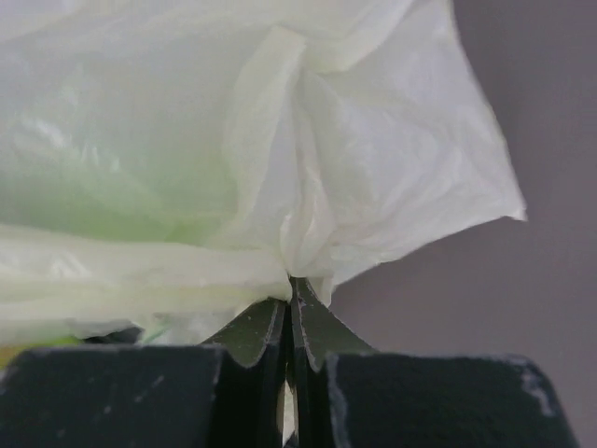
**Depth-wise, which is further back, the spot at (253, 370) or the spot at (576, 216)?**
the spot at (576, 216)

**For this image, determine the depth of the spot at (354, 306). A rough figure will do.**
~0.29 metres

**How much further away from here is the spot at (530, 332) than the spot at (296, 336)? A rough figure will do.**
~0.19 metres

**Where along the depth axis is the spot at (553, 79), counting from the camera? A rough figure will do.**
~0.26 metres

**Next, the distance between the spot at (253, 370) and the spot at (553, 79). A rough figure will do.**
~0.31 metres

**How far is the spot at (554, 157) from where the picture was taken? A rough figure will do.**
~0.26 metres

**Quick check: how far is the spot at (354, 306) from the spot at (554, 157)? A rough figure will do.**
~0.18 metres

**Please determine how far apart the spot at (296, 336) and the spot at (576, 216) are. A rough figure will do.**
~0.28 metres

